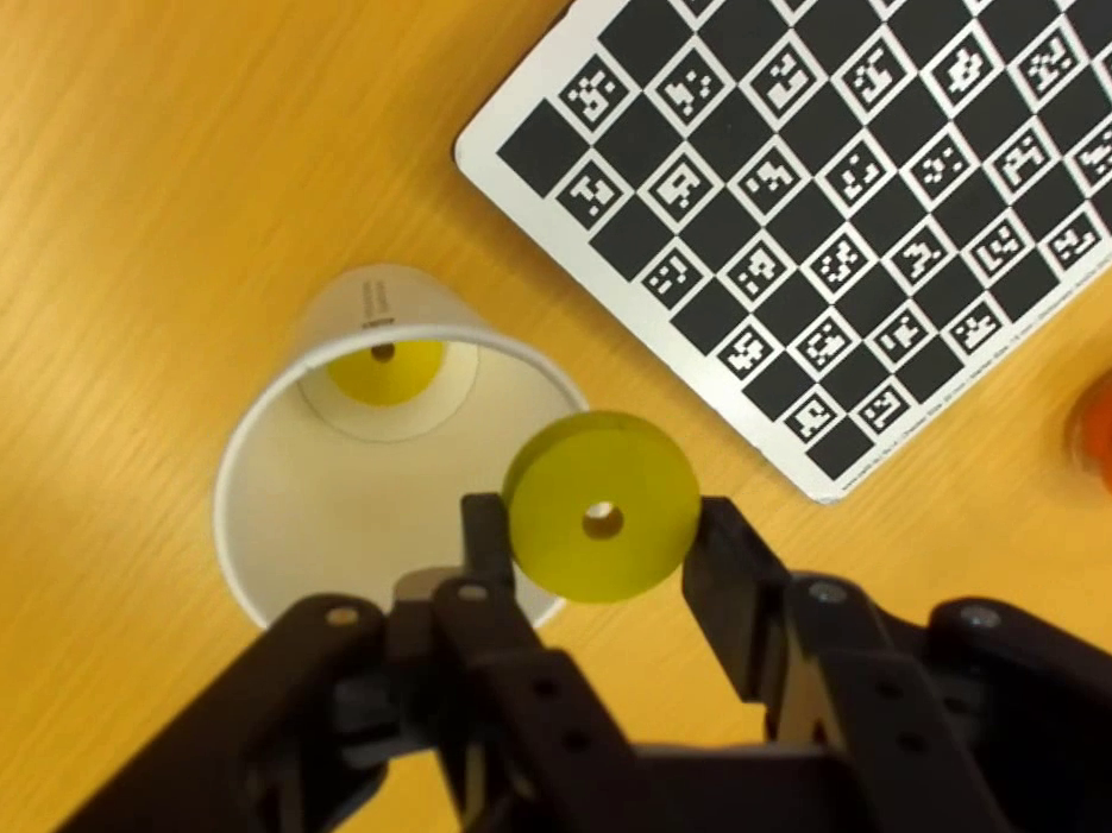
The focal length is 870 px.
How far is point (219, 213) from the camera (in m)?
0.264
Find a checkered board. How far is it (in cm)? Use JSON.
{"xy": [831, 182], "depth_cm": 26.8}
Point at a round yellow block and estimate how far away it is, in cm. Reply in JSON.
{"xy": [598, 491], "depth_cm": 16.1}
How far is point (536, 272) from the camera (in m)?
0.284
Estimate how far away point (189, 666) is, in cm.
33.5
